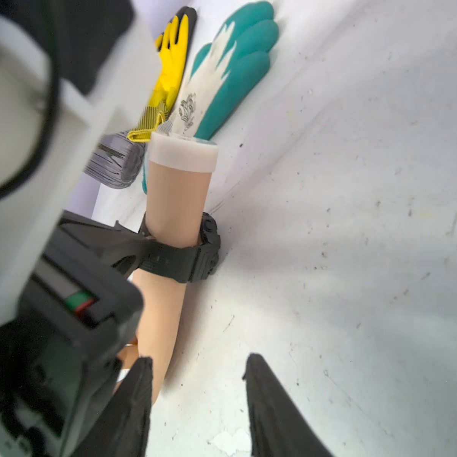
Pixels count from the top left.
What's the sideways correction so the jaws line up with the black rubber-strapped watch? Answer in mm. Answer: Left 6 mm
left or right of the gripper, the yellow glove at (173, 42)? Answer: Left
Forward distance along the tool axis, fingertips to the yellow glove at (173, 42)? Answer in mm. Answer: 412 mm
Tell me the up/down offset of the yellow glove at (173, 42) relative to the end effector's line of sight in the wrist image. Answer in mm. Answer: Up 145 mm
how far forward must the claw go to be level with the black rubber-strapped watch
Answer in mm. Answer: 90 mm
